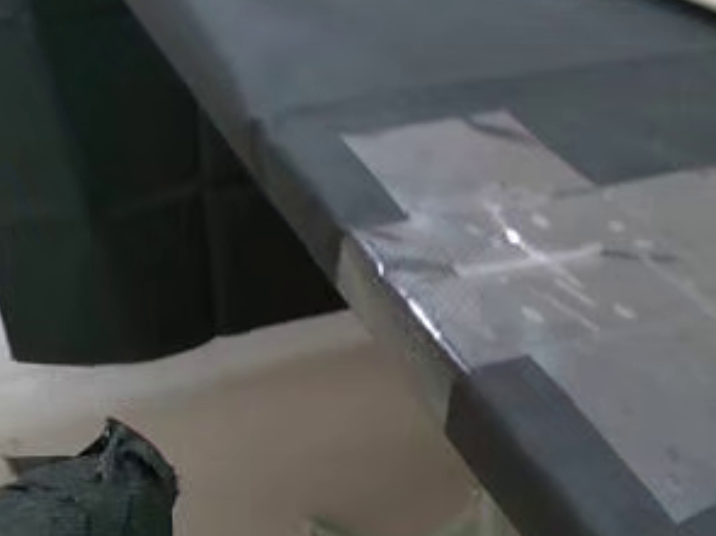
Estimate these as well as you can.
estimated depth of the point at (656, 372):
20 cm
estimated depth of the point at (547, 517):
18 cm
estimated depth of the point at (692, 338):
21 cm
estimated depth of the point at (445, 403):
21 cm
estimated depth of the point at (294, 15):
35 cm
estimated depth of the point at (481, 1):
37 cm
